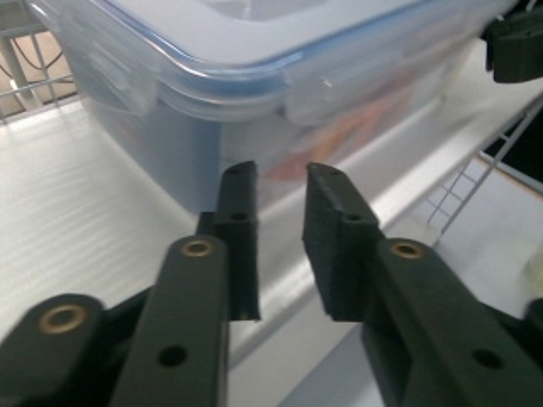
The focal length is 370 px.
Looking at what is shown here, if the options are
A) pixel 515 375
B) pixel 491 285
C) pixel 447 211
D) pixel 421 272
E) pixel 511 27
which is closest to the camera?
pixel 515 375

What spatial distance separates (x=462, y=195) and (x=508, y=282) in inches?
4.70

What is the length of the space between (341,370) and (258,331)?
0.759ft

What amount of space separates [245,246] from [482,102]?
8.37 inches

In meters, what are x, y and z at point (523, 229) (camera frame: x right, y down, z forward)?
(0.293, 0.031, 0.439)

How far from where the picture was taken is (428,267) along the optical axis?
71 millimetres

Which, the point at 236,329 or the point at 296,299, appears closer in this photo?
the point at 236,329

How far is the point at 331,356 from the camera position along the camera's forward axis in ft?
1.024

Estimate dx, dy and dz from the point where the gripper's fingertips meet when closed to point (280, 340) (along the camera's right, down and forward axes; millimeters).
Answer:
(2, 110, 190)

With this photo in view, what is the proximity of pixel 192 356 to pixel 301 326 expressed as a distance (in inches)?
10.89

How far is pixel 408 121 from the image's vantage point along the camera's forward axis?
206 mm

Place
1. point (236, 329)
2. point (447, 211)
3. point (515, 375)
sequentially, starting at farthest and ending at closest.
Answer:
point (447, 211), point (236, 329), point (515, 375)

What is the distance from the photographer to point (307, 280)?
0.420 ft

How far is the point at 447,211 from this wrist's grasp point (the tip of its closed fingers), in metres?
0.387

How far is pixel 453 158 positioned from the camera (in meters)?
0.184

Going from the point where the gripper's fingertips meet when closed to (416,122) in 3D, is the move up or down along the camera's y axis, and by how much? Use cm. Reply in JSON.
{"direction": "up", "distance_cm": 4.7}

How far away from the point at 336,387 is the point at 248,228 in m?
0.265

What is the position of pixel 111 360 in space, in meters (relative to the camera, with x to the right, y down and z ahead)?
(-0.028, 0.027, 0.062)

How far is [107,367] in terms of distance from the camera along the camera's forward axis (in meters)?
0.061

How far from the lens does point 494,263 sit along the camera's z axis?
15.78 inches

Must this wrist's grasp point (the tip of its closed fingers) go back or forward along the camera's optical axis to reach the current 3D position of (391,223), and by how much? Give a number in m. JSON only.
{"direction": "forward", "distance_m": 0.040}

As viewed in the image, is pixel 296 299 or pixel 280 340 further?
pixel 280 340

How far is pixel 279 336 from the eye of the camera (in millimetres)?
303

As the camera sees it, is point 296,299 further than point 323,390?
No

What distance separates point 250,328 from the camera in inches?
4.15

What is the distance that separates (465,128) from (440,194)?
0.273 m

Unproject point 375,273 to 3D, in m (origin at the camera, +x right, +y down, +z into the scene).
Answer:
(0.021, 0.014, 0.074)
